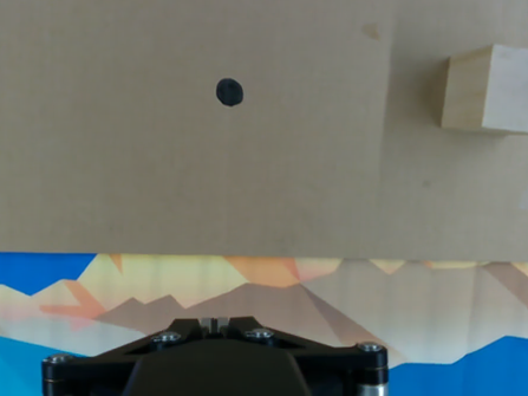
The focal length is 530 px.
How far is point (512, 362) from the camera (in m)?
0.47
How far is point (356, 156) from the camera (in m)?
0.44
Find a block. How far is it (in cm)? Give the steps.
Location: (509, 82)
Endpoints: (504, 133), (511, 48)
Size in pixels = sqrt((511 - 504)^2 + (133 - 48)^2) = 85 px
Actual size ≈ 6.0 cm
Depth = focal length * actual size / size in pixels = 530 * 6.0 / 85 = 37.4 cm
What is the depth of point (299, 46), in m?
0.43
